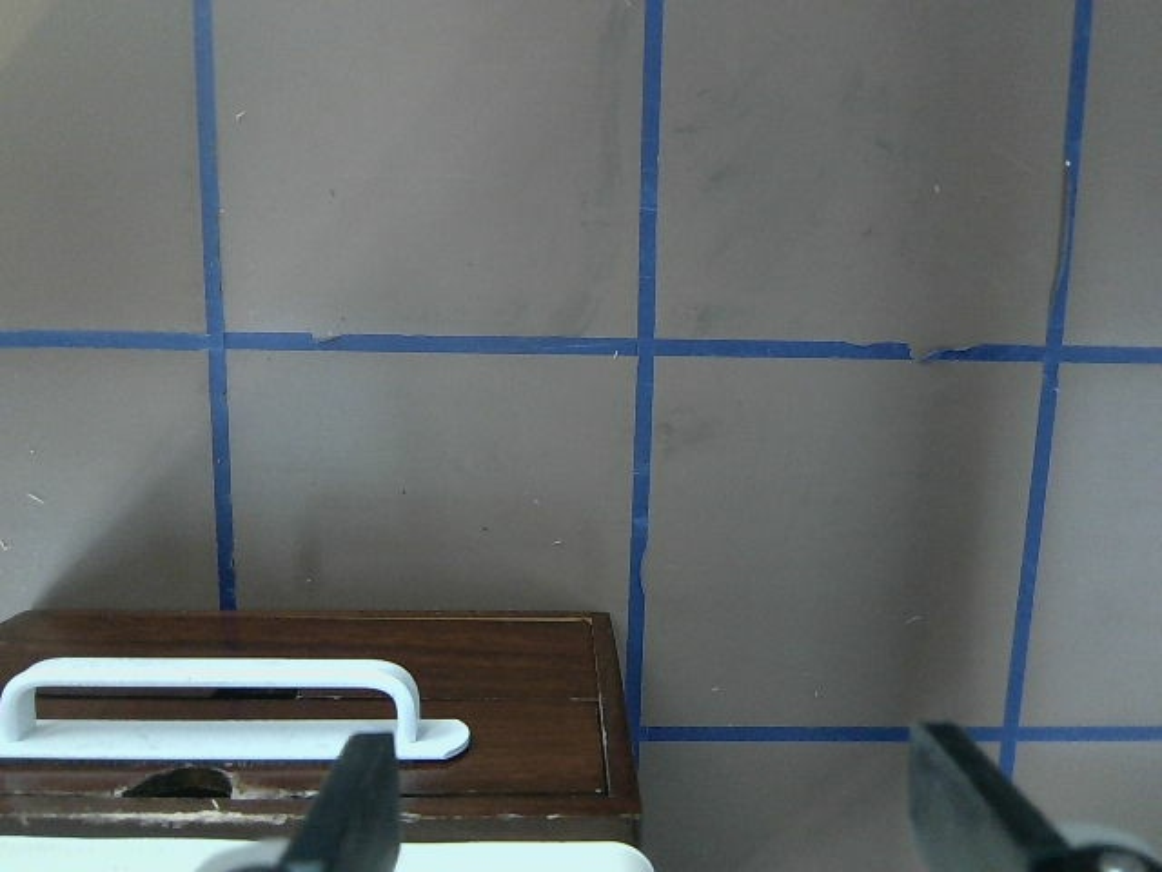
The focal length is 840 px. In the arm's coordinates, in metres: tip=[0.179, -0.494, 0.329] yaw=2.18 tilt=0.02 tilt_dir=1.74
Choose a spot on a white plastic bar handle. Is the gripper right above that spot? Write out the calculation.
White plastic bar handle: at (26, 736)
Going straight down, the gripper lands at: (600, 475)
Error right in the image ≈ -0.243 m
Error up in the image ≈ -0.077 m
Image right, in the arm's axes = (cos(yaw), sin(yaw)) = (cos(2.18), sin(2.18)) = (-0.572, 0.820)
Image up, in the arm's axes = (-sin(yaw), cos(yaw)) = (-0.820, -0.572)
Move = error right · image right + error up · image up = -0.243 · (-0.572, 0.820) + (-0.077) · (-0.820, -0.572) = (0.202, -0.155) m
Goal = tip + move = (0.179, -0.494) + (0.202, -0.155) = (0.381, -0.649) m
Length of the move = √(0.202² + (-0.155)²) = 0.255 m
Lined up (within 0.02 m)? 0.255 ≥ 0.02, so no
